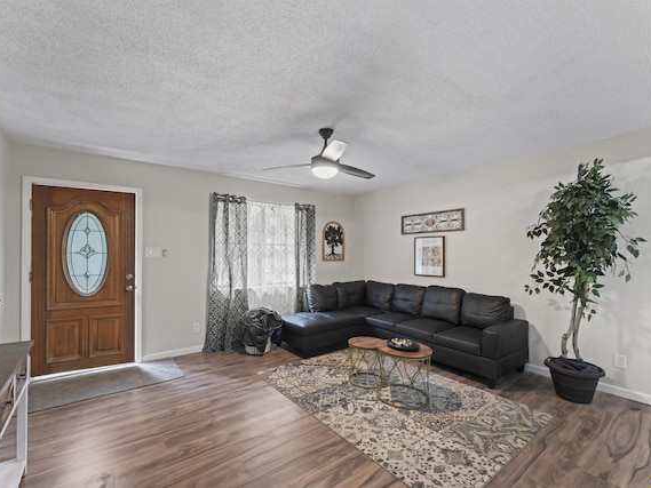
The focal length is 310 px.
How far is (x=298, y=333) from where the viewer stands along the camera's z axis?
13.4 ft

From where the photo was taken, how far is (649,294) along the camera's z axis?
9.59 feet

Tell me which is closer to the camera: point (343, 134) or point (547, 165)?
point (343, 134)

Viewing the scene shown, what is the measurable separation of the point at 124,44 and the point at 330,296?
13.1 feet

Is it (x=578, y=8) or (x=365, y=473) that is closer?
(x=578, y=8)

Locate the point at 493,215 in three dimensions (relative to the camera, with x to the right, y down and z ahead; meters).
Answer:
(2.16, -0.37, 4.03)

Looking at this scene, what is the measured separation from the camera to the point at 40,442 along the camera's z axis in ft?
7.18

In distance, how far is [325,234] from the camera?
18.3 ft

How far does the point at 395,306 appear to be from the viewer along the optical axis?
191 inches

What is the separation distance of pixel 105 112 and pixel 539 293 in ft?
15.3

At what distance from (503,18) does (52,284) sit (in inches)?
179

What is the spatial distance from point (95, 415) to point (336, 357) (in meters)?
2.58

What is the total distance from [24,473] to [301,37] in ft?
10.1

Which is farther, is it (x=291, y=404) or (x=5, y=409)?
(x=291, y=404)

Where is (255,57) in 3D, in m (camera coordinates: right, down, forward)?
(-0.42, -1.11, 1.82)

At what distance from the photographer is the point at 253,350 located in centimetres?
409

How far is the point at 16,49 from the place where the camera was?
5.61 ft

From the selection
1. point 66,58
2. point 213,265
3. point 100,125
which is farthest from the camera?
point 213,265

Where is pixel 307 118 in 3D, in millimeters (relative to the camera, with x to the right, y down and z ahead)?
(-160, -1075, 2623)

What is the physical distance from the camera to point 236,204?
4.47 m

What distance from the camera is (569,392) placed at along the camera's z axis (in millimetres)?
2923

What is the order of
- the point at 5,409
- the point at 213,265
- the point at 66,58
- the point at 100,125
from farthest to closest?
1. the point at 213,265
2. the point at 100,125
3. the point at 66,58
4. the point at 5,409

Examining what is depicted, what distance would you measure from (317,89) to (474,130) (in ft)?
5.49
